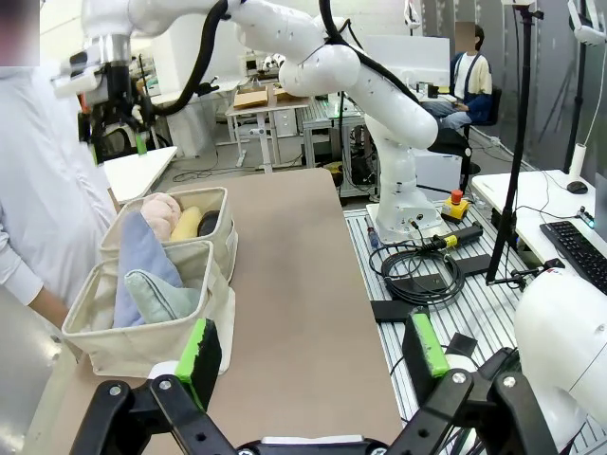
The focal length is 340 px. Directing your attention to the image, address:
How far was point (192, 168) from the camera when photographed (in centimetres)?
443.7

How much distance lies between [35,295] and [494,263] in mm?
1053

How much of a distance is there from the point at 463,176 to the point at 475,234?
5.999 ft

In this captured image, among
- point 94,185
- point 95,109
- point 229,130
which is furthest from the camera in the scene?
point 229,130

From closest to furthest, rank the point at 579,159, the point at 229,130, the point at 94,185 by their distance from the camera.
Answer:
the point at 94,185
the point at 579,159
the point at 229,130

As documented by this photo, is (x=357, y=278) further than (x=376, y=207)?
No

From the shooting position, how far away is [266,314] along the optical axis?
65.4 centimetres

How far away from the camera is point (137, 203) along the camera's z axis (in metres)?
0.831

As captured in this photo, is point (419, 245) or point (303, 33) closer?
point (303, 33)

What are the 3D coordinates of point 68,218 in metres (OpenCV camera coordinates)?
(-0.554, -0.031, 0.682)

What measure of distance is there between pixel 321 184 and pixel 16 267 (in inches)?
35.46

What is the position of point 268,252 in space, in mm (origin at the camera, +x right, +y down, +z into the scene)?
(-81, 50, 817)

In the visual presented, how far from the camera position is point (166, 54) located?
3.589 metres

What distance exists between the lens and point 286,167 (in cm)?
395.3

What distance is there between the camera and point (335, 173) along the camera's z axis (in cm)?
293.3

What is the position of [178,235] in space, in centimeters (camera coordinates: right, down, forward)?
(-28.9, 0.9, 76.4)

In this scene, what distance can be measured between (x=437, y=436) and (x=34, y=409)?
2060 millimetres

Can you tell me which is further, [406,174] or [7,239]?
[406,174]

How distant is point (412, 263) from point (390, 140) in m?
0.358

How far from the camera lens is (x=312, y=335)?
1.968ft

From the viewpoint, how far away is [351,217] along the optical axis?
118.5 cm

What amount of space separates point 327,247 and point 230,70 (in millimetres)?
4314

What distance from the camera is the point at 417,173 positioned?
2.382 meters
